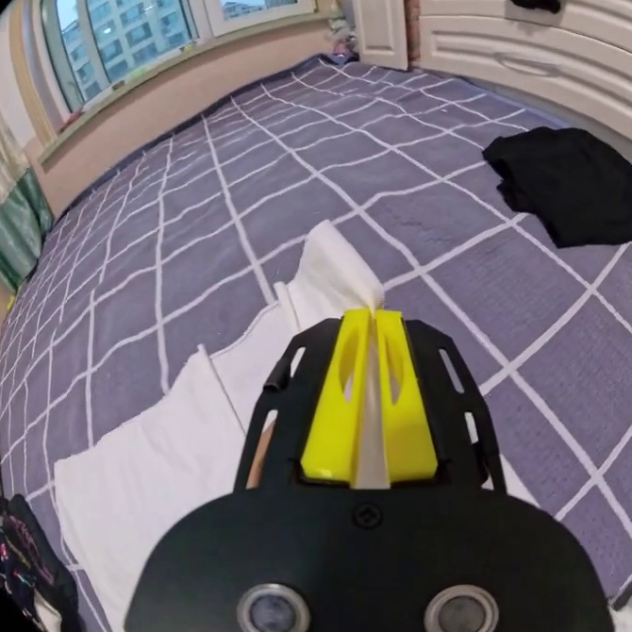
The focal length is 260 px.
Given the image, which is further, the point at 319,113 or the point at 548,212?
the point at 319,113

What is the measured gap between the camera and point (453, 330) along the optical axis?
302 millimetres

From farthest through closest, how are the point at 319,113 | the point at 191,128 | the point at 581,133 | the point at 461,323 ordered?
the point at 191,128
the point at 319,113
the point at 581,133
the point at 461,323

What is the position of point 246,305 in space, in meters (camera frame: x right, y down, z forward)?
(-0.111, -0.017, 0.419)

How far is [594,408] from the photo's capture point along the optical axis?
18.8 centimetres

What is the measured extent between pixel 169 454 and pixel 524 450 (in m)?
0.454

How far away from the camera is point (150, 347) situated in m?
0.432

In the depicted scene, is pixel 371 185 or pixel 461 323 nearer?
pixel 461 323

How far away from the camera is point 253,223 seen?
54.0 cm

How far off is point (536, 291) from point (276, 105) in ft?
4.805

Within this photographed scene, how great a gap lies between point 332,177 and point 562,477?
676mm

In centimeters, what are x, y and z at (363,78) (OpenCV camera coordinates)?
(19.3, -134.0, 112.2)

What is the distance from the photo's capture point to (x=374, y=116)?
75.1 cm

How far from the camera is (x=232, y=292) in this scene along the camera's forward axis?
443 millimetres

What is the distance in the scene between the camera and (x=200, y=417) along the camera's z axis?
34.7cm

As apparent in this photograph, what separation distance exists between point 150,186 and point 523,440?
1.337 metres

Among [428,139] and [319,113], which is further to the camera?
[319,113]

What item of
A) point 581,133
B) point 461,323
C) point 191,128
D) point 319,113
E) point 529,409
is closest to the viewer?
point 529,409

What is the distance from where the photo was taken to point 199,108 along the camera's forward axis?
1.369 metres

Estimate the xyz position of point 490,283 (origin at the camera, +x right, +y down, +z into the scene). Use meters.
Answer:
(0.246, -0.047, 0.321)

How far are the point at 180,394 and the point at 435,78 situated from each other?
5.073 feet

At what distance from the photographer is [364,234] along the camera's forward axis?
0.434m

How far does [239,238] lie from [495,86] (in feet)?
3.988
